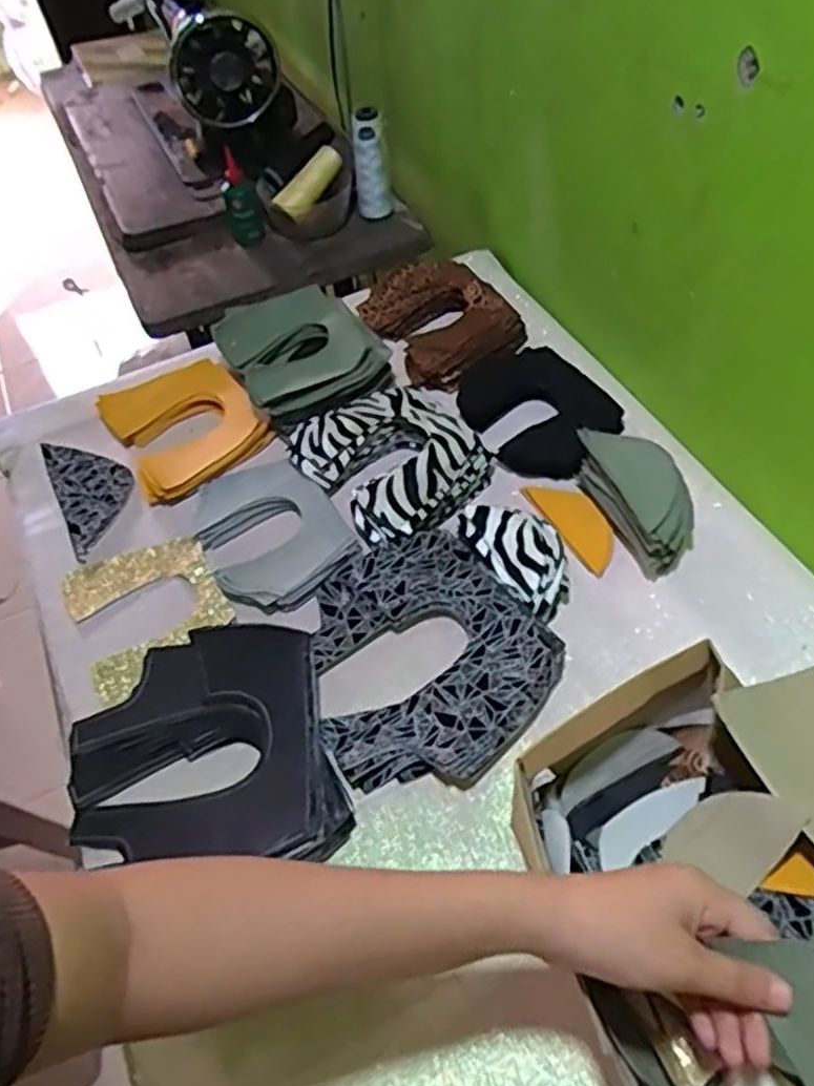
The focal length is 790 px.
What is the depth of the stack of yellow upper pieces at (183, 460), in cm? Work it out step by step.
Edges: (140, 490), (266, 420)
Real size ≈ 14.8 cm
Apparent size = sqrt((266 - 140)^2 + (490 - 420)^2) = 144 px
Distance = focal length * real size / apparent size = 790 * 14.8 / 144 = 81.2 cm
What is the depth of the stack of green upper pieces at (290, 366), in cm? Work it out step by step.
Edges: (237, 378), (364, 322)
Real size ≈ 14.6 cm
Apparent size = sqrt((364 - 237)^2 + (378 - 322)^2) = 139 px
Distance = focal length * real size / apparent size = 790 * 14.6 / 139 = 83.0 cm
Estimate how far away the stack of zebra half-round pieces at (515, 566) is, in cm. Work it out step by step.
Edges: (468, 504), (566, 601)
Real size ≈ 11.8 cm
Apparent size = sqrt((566 - 468)^2 + (601 - 504)^2) = 138 px
Distance = focal length * real size / apparent size = 790 * 11.8 / 138 = 67.6 cm
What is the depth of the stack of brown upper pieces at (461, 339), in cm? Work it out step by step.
Edges: (379, 277), (459, 381)
Real size ≈ 14.8 cm
Apparent size = sqrt((459 - 379)^2 + (381 - 277)^2) = 131 px
Distance = focal length * real size / apparent size = 790 * 14.8 / 131 = 89.3 cm
